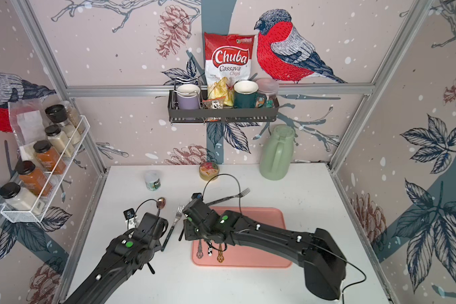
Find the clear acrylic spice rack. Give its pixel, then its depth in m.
(26, 203), 0.630 m
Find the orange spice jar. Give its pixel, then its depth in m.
(37, 181), 0.675 m
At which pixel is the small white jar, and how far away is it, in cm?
(153, 178), 111.2 cm
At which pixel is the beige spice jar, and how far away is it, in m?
(57, 139), 0.770 m
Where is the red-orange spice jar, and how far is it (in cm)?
(49, 159), 72.2 cm
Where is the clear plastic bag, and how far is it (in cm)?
(28, 117), 71.2 cm
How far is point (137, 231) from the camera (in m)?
0.616
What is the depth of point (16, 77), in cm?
73.2
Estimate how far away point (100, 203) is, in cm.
110.9
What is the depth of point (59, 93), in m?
0.931
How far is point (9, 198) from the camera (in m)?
0.597
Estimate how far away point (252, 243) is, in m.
0.574
